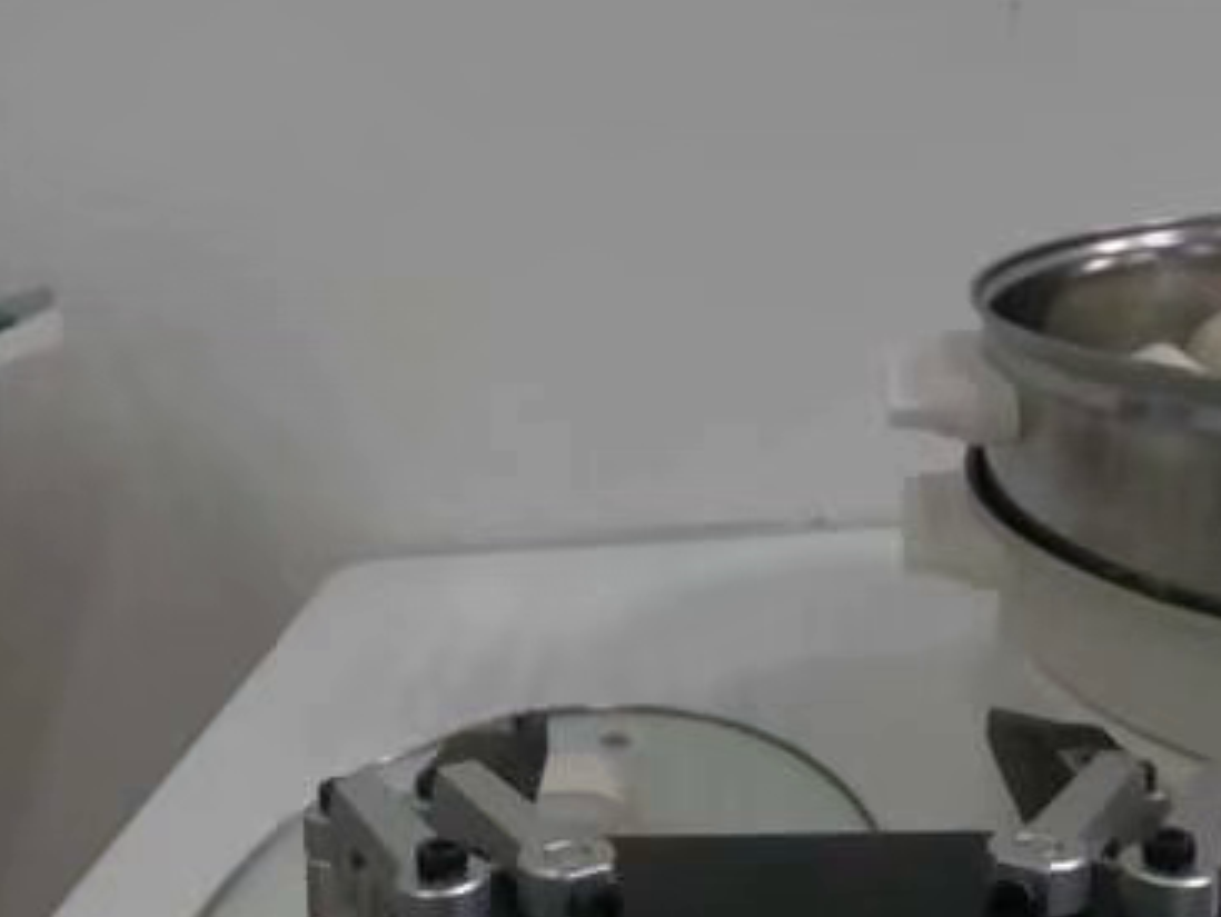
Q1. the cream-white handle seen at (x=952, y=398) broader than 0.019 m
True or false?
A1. true

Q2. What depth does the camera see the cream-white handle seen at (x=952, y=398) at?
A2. Approximately 0.391 m.

